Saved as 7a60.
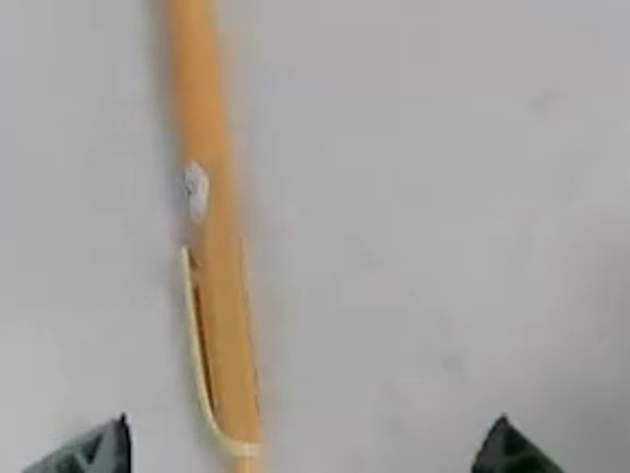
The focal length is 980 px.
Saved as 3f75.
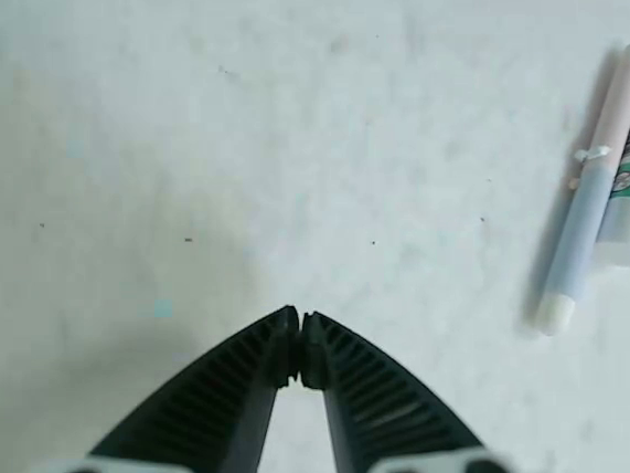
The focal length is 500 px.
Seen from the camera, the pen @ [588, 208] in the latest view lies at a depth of 20 centimetres.
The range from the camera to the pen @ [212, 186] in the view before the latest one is 23 centimetres.
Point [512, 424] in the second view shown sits 18 centimetres from the camera.
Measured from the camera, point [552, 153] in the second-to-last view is 23 centimetres away.
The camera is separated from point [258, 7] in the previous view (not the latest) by 23 centimetres.
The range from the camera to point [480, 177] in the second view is 19 centimetres.
